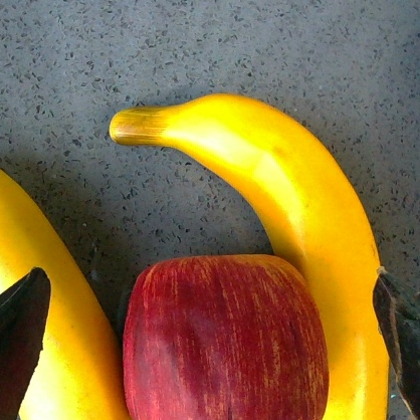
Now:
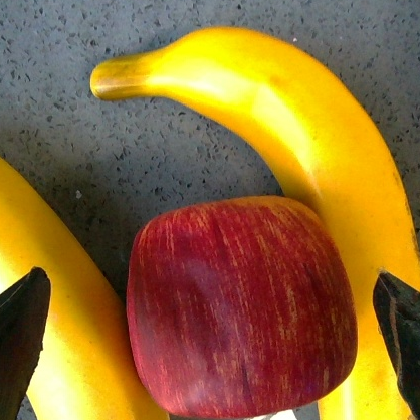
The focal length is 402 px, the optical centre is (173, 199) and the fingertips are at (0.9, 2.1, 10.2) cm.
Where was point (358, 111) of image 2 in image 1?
[345, 184]
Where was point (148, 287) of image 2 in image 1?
[149, 327]
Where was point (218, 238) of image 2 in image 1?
[218, 291]
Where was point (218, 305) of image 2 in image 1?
[212, 351]
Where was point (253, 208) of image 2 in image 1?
[250, 267]
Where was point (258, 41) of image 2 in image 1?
[266, 113]
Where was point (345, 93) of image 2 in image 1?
[335, 167]
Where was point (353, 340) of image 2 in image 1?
[324, 394]
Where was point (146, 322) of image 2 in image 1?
[144, 358]
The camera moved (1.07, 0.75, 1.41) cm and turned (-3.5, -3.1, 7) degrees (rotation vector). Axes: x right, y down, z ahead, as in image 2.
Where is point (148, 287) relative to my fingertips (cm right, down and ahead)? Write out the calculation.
Match in image 1: (149, 327)
Lens distortion: small
With the camera's turn undone = (149, 327) rotated by (3.5, 3.1, -7) degrees = (185, 301)
Parallax in x = 185 - 148 = 37 px
Pixels from centre = 185 - 173 = 12 px
Depth = (focal length * move right - pixels from centre * move ahead) / parallax = (402 * 1.07 - 12 * 1.41) / 37 = (430.14 - 16.92) / 37 = 413.22 / 37 = 11.2 cm
Right of the camera = (x - centre x) * depth / focal length = (148 - 173) * 11.2 / 402 = -0.7 cm
Down from the camera = (y - centre y) * depth / focal length = (287 - 199) * 11.2 / 402 = 2.5 cm
From the fingertips = (right, down, depth) - fingertips = (-0.7, 2.5, 11.2) - (0.9, 2.1, 10.2) = (-1.6, 0.4, 1.0) cm
Would the fingertips close on that exact spot? maybe
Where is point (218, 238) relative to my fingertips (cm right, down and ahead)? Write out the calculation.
Match in image 1: (218, 291)
Lens distortion: small
With the camera's turn undone = (218, 291) rotated by (3.5, 3.1, -7) degrees = (249, 259)
Parallax in x = 249 - 218 = 31 px
Pixels from centre = 249 - 173 = 76 px
Depth = (focal length * move right - pixels from centre * move ahead) / parallax = (402 * 1.07 - 76 * 1.41) / 31 = (430.14 - 107.16) / 31 = 322.98 / 31 = 10.4 cm
Right of the camera = (x - centre x) * depth / focal length = (218 - 173) * 10.4 / 402 = 1.2 cm
Down from the camera = (y - centre y) * depth / focal length = (238 - 199) * 10.4 / 402 = 1.0 cm
From the fingertips = (right, down, depth) - fingertips = (1.2, 1.0, 10.4) - (0.9, 2.1, 10.2) = (0.3, -1.1, 0.2) cm
Would the fingertips close on that exact spot? maybe
